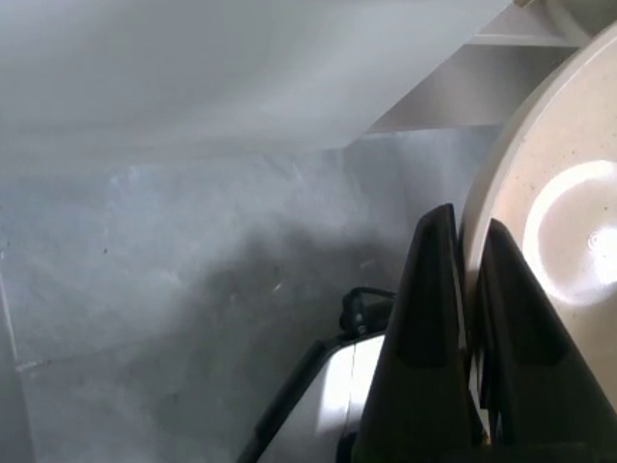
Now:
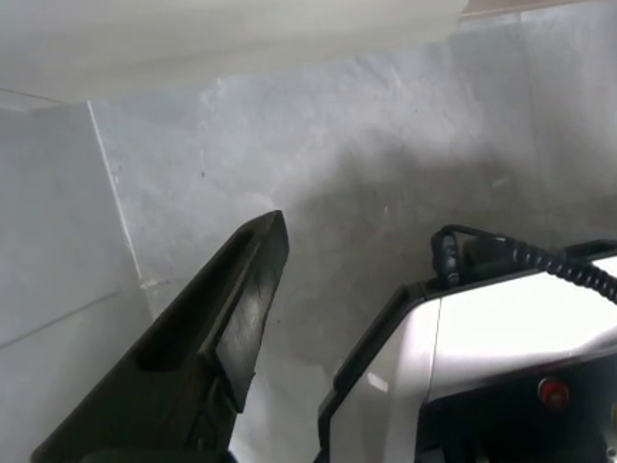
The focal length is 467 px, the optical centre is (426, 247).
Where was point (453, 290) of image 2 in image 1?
[363, 338]
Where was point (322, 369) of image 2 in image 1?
[218, 442]
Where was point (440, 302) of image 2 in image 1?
[354, 348]
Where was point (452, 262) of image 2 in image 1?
[359, 317]
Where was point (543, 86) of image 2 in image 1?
[414, 185]
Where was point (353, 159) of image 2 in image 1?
[258, 239]
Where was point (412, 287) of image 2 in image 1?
[326, 341]
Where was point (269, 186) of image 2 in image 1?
[175, 263]
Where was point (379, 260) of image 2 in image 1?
[277, 330]
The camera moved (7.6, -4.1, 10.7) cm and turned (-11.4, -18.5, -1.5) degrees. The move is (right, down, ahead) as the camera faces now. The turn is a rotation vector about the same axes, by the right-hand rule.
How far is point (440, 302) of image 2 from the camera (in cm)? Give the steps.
Same point in image 1: (354, 348)
Lens distortion: small
Without the rotation = (354, 348) rotated by (11.4, 18.5, 1.5) degrees = (505, 253)
Shift in x = 505 - 440 = 65 px
Pixels from centre = 505 - 426 = 79 px
Depth = (focal length · move right - pixels from centre · move ahead) / shift = (467 · 7.6 - 79 · 10.7) / 65 = (3549.2 - 845.3) / 65 = 2703.9 / 65 = 41.6 cm
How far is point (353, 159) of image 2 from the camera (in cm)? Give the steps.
Same point in image 1: (258, 239)
Lens distortion: small
Without the rotation = (258, 239) rotated by (11.4, 18.5, 1.5) degrees = (415, 145)
Shift in x = 415 - 353 = 62 px
Pixels from centre = 415 - 426 = -11 px
Depth = (focal length · move right - pixels from centre · move ahead) / shift = (467 · 7.6 - (-11) · 10.7) / 62 = (3549.2 - (-117.7)) / 62 = 3666.9 / 62 = 59.1 cm
